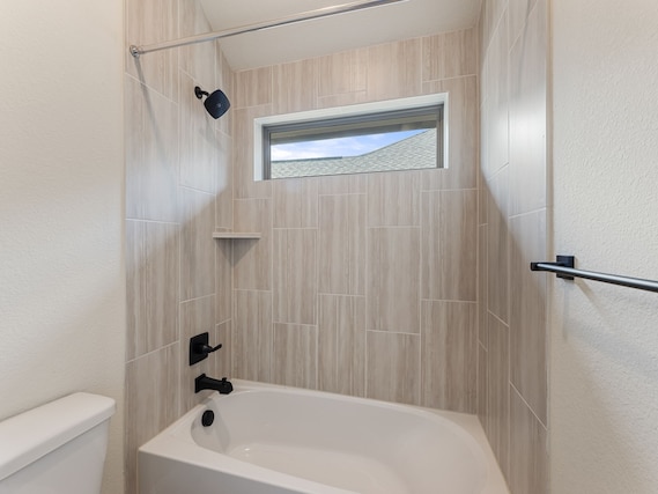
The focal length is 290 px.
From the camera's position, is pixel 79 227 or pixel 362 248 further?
pixel 362 248

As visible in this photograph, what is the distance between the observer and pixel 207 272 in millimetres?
1614

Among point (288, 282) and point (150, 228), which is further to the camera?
point (288, 282)

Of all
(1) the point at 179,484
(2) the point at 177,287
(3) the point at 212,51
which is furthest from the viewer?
(3) the point at 212,51

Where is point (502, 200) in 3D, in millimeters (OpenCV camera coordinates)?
(672, -180, 1156)

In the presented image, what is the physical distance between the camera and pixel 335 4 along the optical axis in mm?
1540

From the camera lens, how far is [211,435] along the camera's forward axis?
1.53 m

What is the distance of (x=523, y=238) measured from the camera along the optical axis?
94cm

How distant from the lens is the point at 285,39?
166 centimetres

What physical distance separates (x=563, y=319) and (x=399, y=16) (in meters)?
1.56

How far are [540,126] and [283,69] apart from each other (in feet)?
4.85

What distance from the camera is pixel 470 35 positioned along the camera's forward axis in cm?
150

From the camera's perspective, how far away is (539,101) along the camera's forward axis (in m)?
0.81

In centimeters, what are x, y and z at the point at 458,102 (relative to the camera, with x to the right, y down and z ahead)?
(66, -74, 152)

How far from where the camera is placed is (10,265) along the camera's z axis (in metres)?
0.80

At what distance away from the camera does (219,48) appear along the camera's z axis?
5.56ft

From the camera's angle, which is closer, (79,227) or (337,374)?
(79,227)

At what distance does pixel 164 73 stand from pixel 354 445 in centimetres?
207

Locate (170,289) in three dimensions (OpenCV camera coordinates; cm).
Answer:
(-73, 20, 134)

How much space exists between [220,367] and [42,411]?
96 cm

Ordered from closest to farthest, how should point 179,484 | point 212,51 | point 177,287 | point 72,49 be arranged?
point 72,49
point 179,484
point 177,287
point 212,51

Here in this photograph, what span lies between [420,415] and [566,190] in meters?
1.29

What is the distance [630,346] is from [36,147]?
1.50 meters
